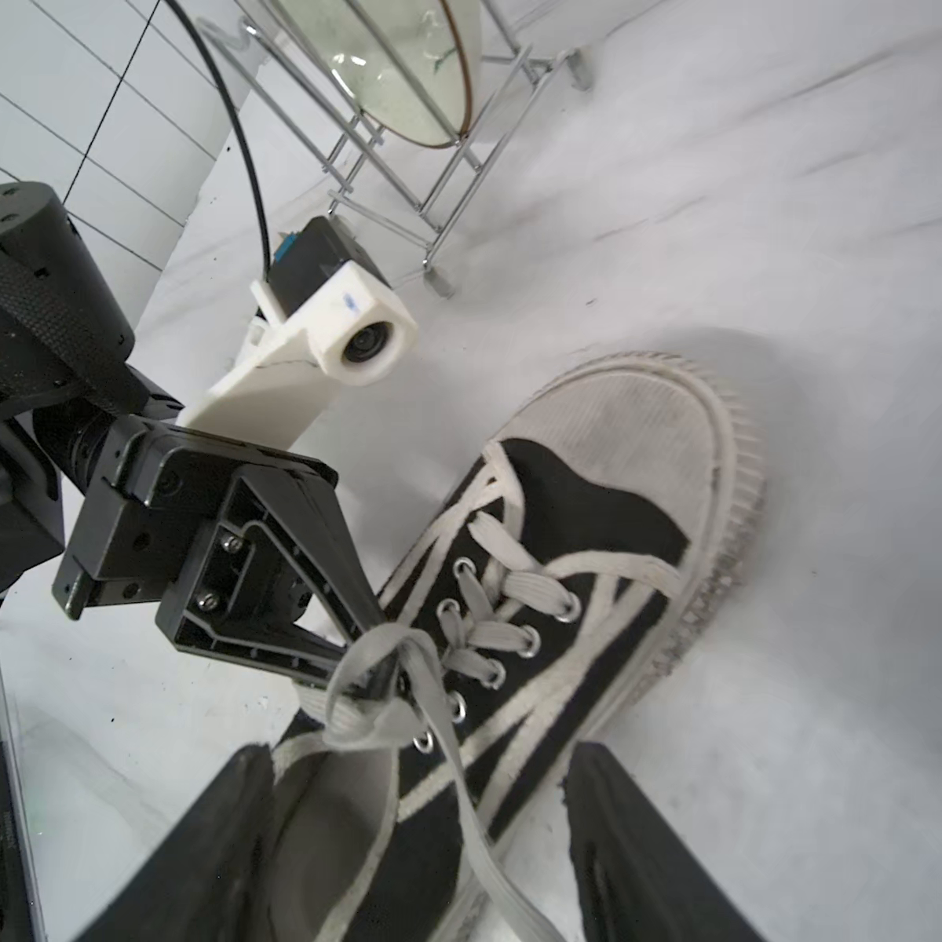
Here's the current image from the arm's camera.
does the gripper need to shift left to line up with the shoe
(yes/no)
=> no
Estimate depth: the shoe. I need it in metres.
=> approximately 0.158m
